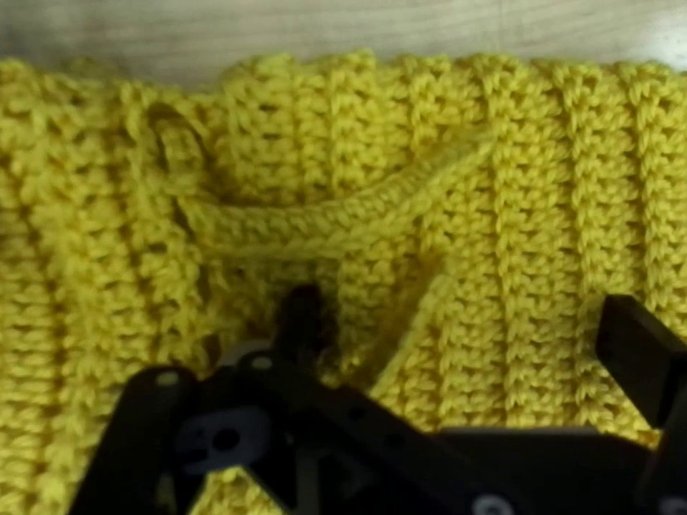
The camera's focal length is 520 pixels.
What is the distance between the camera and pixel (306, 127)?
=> 5.6 inches
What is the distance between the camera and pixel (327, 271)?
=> 5.7 inches
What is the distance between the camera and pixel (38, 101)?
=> 5.0 inches
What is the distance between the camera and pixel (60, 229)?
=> 5.2 inches
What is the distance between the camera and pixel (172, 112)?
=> 5.6 inches
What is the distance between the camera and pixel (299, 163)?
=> 5.7 inches
